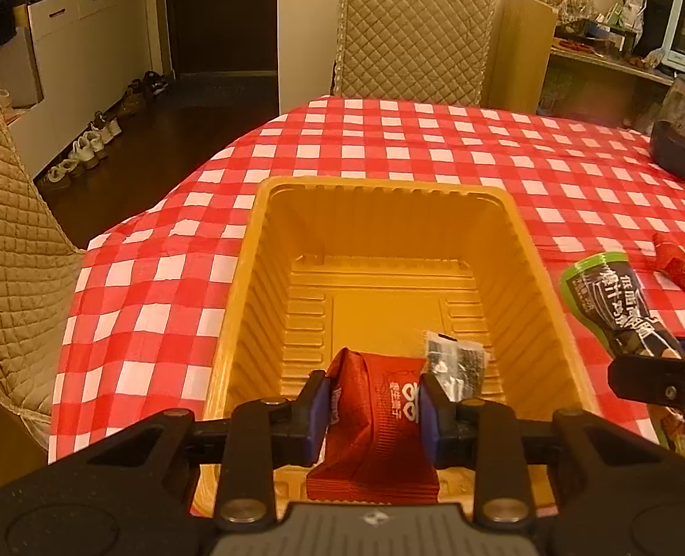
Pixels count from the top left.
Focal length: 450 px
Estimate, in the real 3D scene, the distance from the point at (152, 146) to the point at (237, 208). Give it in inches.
They're about 80.1 in apart.
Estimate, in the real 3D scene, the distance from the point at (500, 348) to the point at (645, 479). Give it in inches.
They're about 10.4 in apart.
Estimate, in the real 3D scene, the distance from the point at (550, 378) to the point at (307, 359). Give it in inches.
They're about 6.5 in apart.
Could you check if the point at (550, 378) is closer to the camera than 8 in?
no
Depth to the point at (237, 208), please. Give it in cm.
Somewhere near 44.0 cm.
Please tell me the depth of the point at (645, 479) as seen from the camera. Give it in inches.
2.2 in or so.
